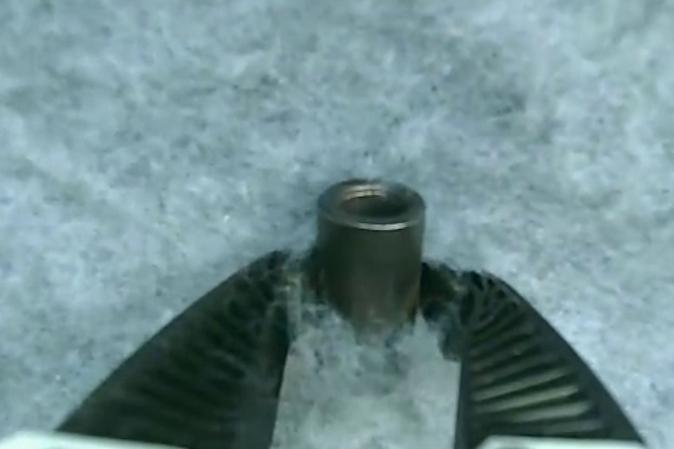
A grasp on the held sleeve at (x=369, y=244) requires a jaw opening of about 0.7 in.
